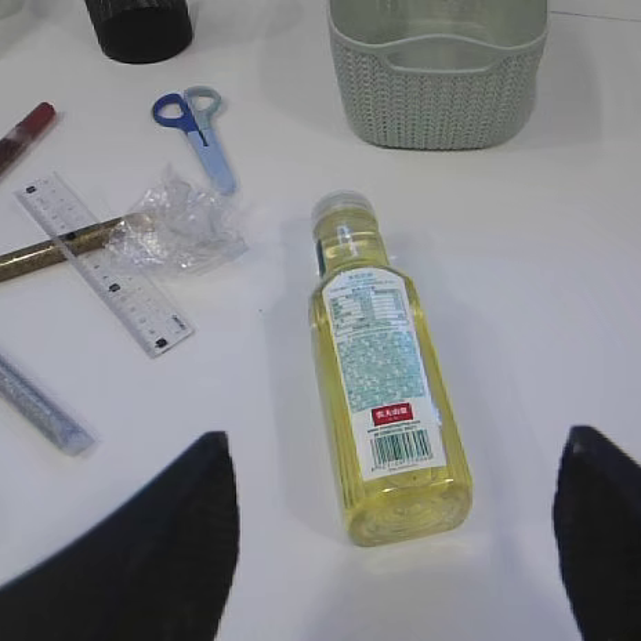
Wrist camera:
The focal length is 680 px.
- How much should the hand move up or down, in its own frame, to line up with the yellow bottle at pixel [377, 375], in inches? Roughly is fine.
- 3 inches down.
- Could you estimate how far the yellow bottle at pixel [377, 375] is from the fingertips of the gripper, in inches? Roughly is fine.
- 8 inches.
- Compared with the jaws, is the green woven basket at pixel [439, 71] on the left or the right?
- Right.
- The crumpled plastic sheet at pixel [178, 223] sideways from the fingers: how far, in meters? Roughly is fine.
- 0.14 meters left.
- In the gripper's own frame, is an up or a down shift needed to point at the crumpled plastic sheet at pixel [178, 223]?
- Down.
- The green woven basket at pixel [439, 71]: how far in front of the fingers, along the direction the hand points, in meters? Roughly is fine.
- 0.37 meters.
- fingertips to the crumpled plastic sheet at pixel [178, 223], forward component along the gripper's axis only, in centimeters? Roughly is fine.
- 34 centimeters.
